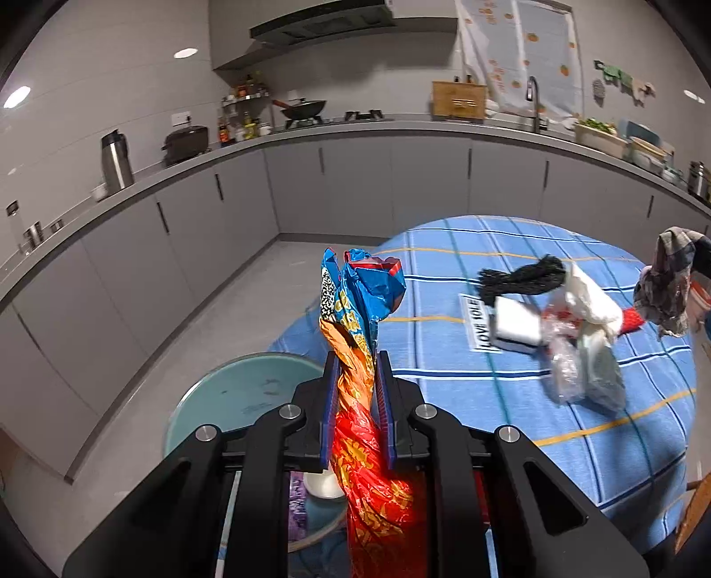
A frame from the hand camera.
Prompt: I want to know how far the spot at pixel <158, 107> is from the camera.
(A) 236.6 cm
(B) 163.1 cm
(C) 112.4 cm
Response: (C) 112.4 cm

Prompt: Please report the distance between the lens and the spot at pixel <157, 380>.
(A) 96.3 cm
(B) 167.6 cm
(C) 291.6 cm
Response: (A) 96.3 cm

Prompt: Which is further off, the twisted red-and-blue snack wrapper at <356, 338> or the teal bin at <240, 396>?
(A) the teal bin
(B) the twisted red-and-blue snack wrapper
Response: (A) the teal bin

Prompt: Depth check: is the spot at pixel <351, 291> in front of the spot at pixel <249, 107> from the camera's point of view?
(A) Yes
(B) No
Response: (A) Yes

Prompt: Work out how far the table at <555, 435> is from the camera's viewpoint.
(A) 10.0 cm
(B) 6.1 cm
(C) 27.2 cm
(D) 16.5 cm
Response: (D) 16.5 cm

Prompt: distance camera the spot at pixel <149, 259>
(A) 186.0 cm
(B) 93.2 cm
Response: (B) 93.2 cm

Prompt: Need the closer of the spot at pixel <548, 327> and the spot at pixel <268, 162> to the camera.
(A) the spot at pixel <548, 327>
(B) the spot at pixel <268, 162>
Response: (A) the spot at pixel <548, 327>

